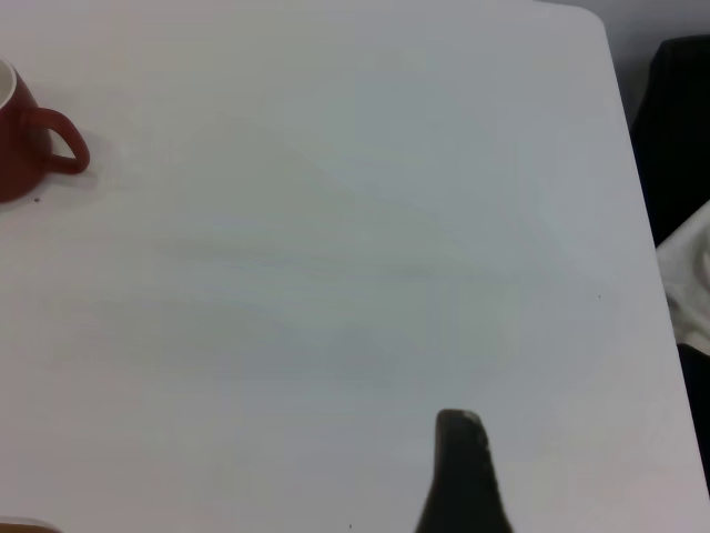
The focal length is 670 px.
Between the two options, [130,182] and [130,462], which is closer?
[130,462]

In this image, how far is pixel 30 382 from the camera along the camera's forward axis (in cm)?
45.2

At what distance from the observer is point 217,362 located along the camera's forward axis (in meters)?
0.471

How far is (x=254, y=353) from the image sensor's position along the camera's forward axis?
1.565 feet

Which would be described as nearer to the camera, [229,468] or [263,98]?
[229,468]

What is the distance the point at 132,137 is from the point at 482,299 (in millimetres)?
314

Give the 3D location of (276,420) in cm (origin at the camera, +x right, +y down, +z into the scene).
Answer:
(-4.8, 10.0, 45.4)

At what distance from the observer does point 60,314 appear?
0.478 m

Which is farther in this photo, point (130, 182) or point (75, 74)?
point (75, 74)

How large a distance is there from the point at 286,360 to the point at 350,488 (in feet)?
0.319

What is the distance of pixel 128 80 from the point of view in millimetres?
594

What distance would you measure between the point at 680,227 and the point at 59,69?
2.320 ft

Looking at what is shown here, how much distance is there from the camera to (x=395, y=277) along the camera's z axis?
52.0cm

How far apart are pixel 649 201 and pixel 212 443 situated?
0.685 metres

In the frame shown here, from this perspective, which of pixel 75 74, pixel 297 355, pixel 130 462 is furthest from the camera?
pixel 75 74

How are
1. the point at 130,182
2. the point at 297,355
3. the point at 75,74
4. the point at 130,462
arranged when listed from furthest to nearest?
the point at 75,74 > the point at 130,182 > the point at 297,355 > the point at 130,462

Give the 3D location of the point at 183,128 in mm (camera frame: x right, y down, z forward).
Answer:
(-140, -122, 573)

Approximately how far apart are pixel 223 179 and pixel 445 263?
192 mm

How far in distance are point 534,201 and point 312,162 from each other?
190 millimetres

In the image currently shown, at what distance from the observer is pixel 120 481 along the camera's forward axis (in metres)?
0.425

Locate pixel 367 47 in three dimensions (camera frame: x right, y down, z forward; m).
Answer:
(0.018, -0.214, 0.644)

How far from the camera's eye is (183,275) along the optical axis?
0.503 metres

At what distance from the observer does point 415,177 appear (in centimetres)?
57.1
